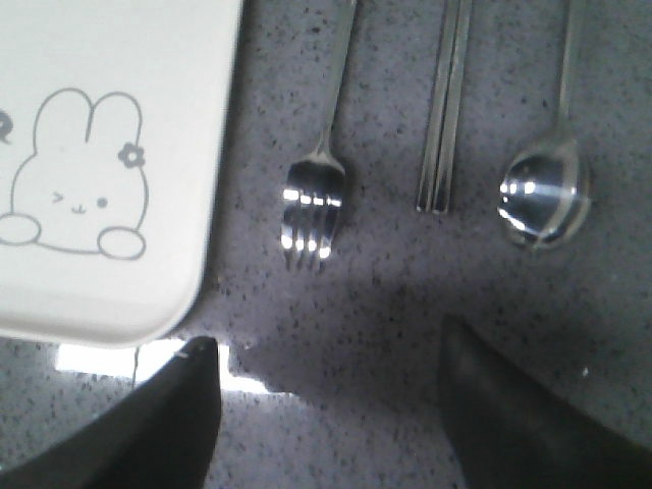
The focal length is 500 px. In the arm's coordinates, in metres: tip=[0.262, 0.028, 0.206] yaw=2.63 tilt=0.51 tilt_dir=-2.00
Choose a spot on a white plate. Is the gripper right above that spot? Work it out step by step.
White plate: pixel (114, 87)
Where the gripper would land: (345, 341)
Error right in the image ~ -0.099 m
Error up in the image ~ 0.113 m
Image right, in the arm's axes = (cos(yaw), sin(yaw)) = (cos(2.63), sin(2.63)) = (-0.872, 0.490)
Image up, in the arm's axes = (-sin(yaw), cos(yaw)) = (-0.490, -0.872)
Move = error right * image right + error up * image up = -0.099 * (-0.872, 0.490) + 0.113 * (-0.490, -0.872) = (0.031, -0.147) m
Target = tip + move = (0.262, 0.028) + (0.031, -0.147) = (0.293, -0.119) m
Length of the move = sqrt(0.031**2 + (-0.147)**2) = 0.150 m
Lined up (within 0.02 m)? 0.150 >= 0.02, so no
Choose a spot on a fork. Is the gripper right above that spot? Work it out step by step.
Fork: pixel (313, 193)
Where the gripper would land: (345, 341)
Error right in the image ~ -0.011 m
Error up in the image ~ 0.061 m
Image right, in the arm's axes = (cos(yaw), sin(yaw)) = (cos(2.63), sin(2.63)) = (-0.872, 0.490)
Image up, in the arm's axes = (-sin(yaw), cos(yaw)) = (-0.490, -0.872)
Move = error right * image right + error up * image up = -0.011 * (-0.872, 0.490) + 0.061 * (-0.490, -0.872) = (-0.020, -0.059) m
Target = tip + move = (0.262, 0.028) + (-0.020, -0.059) = (0.242, -0.031) m
Length of the move = sqrt((-0.020)**2 + (-0.059)**2) = 0.062 m
Lined up (within 0.02 m)? 0.062 >= 0.02, so no
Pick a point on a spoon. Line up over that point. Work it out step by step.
Spoon: pixel (544, 204)
Where the gripper would land: (345, 341)
Error right in the image ~ 0.085 m
Error up in the image ~ 0.055 m
Image right, in the arm's axes = (cos(yaw), sin(yaw)) = (cos(2.63), sin(2.63)) = (-0.872, 0.490)
Image up, in the arm's axes = (-sin(yaw), cos(yaw)) = (-0.490, -0.872)
Move = error right * image right + error up * image up = 0.085 * (-0.872, 0.490) + 0.055 * (-0.490, -0.872) = (-0.101, -0.006) m
Target = tip + move = (0.262, 0.028) + (-0.101, -0.006) = (0.161, 0.022) m
Length of the move = sqrt((-0.101)**2 + (-0.006)**2) = 0.101 m
Already lined up (within 0.02 m)? 0.101 >= 0.02, so no
